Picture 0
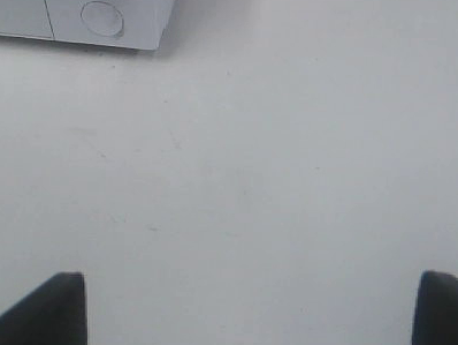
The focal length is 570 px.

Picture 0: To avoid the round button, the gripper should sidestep right.
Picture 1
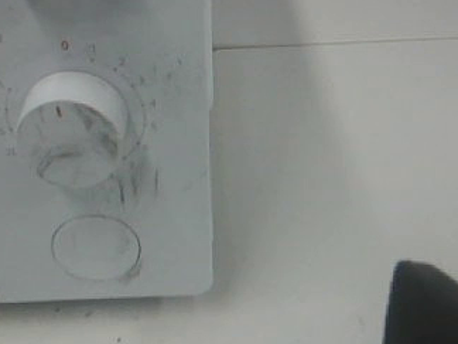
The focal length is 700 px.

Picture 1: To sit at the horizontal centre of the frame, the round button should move right.
